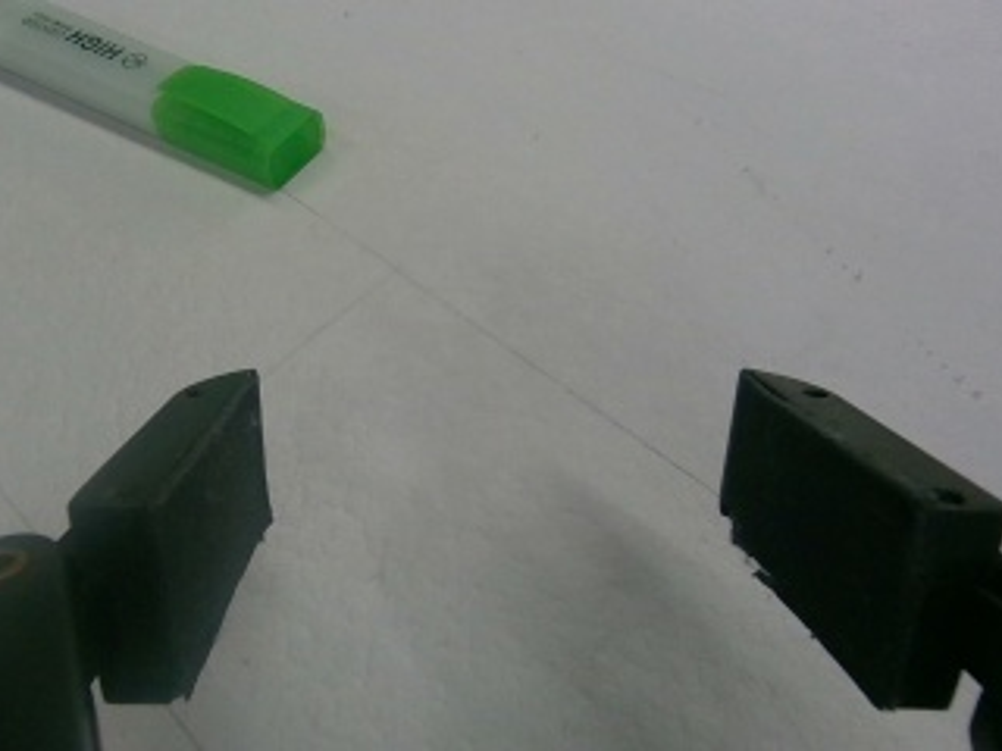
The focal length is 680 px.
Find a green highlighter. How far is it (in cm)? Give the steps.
Location: (227, 117)
Opposite edges: (127, 119), (158, 50)
Size in the image = √((158 − 127)² + (119 − 50)²) = 76 px
True size ≈ 2.1 cm
Depth = focal length × true size ÷ size in the image = 680 × 2.1 ÷ 76 = 18.8 cm
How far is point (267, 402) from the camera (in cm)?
14.5
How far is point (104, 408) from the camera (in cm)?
14.5
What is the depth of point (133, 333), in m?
0.155
